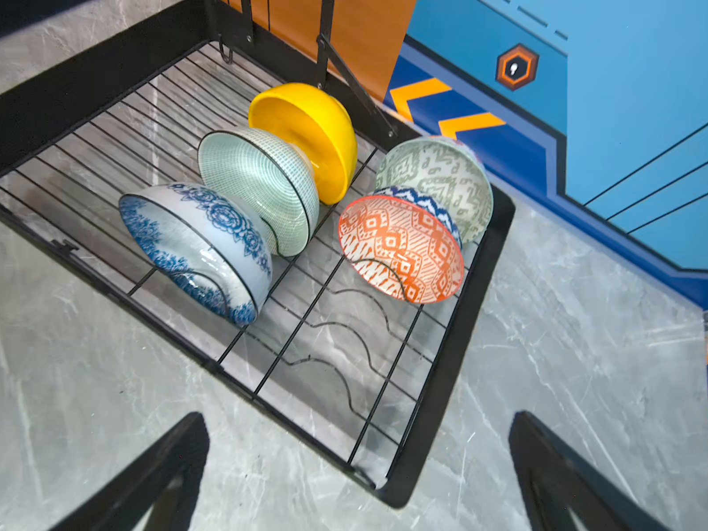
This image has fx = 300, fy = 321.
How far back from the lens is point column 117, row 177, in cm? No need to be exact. 30 centimetres
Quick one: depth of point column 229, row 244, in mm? 187 millimetres
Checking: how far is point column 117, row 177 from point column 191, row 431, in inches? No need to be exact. 12 inches
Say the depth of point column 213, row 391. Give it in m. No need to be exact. 0.26 metres
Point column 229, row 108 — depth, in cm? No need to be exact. 34 centimetres
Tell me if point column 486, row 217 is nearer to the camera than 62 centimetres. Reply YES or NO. YES
